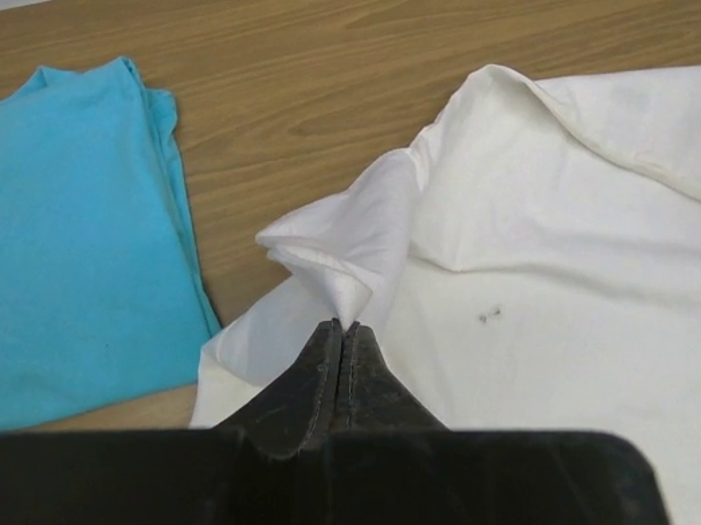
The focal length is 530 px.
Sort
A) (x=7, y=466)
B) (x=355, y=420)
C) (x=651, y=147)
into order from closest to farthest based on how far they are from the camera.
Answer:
1. (x=7, y=466)
2. (x=355, y=420)
3. (x=651, y=147)

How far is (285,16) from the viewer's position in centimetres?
38.3

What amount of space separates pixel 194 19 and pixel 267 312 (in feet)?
0.739

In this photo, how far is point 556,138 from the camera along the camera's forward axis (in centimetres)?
37.4

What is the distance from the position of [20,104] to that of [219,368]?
0.688 feet

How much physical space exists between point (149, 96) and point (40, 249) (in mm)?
120

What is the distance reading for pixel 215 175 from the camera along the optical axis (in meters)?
0.354

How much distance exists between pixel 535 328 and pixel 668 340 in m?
0.094

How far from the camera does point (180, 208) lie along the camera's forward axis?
0.342 m

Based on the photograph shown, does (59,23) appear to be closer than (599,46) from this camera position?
Yes

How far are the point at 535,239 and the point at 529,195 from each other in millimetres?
32

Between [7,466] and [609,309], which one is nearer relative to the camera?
[7,466]

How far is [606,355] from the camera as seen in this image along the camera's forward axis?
341mm

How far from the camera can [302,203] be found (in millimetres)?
354

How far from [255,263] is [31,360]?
0.457 ft

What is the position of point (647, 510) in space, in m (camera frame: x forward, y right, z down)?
(0.030, 0.018, 0.015)

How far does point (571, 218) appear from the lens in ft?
1.181

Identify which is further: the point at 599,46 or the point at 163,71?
the point at 599,46

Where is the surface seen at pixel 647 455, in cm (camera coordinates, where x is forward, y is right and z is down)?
(32.9, 19.3, 12.5)

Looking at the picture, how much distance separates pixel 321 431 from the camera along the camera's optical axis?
0.247 feet

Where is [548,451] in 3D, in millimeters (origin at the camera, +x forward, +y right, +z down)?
(32, 12, 12)

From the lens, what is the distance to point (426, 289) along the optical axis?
344 mm

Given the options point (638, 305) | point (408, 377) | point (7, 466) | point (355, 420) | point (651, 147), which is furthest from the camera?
point (651, 147)
